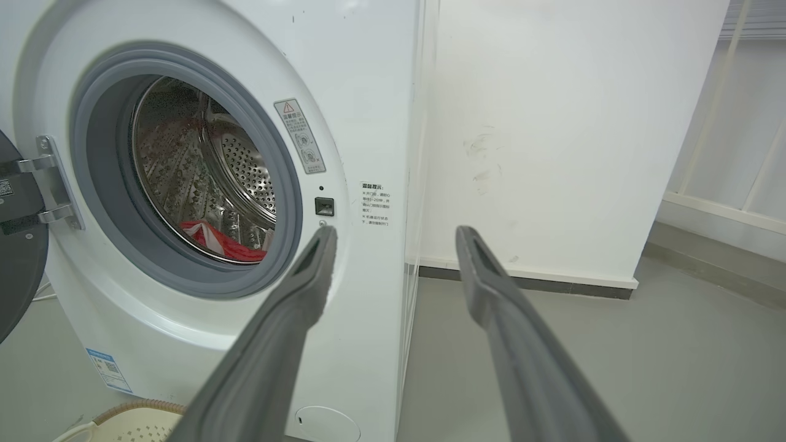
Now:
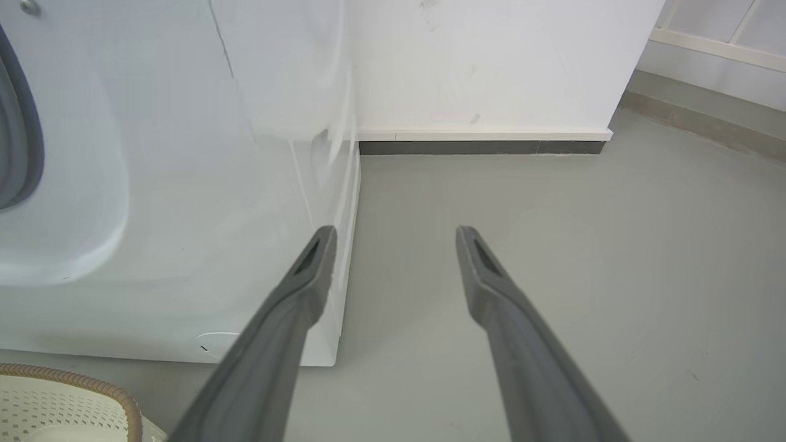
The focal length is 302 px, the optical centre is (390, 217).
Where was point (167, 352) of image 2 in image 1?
hidden
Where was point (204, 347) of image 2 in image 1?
[300, 419]
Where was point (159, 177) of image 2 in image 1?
[349, 298]
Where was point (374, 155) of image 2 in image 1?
[429, 277]
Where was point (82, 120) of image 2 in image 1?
hidden
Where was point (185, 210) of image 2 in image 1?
[352, 316]
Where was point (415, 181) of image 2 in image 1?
[462, 305]
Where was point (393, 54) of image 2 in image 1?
[453, 208]
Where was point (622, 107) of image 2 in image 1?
[652, 258]
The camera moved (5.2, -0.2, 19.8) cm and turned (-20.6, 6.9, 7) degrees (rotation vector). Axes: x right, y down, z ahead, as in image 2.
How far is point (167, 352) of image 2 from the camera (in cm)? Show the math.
Same point in image 1: hidden, so can't triangulate
Estimated depth ≈ 39.9 cm
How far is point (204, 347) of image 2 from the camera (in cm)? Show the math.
Same point in image 1: (300, 419)
Lens distortion: small
With the camera's turn undone = (300, 419) rotated by (20.6, -6.9, -7) degrees = (293, 302)
Parallax in x = 293 - 204 = 89 px
Pixels from centre = 293 - 390 = -97 px
Depth = (focal length × move right - pixels from centre × move ahead) / parallax = (302 × 5.2 - (-97) × 19.8) / 89 = (1570.4 - (-1920.6)) / 89 = 3491 / 89 = 39.2 cm
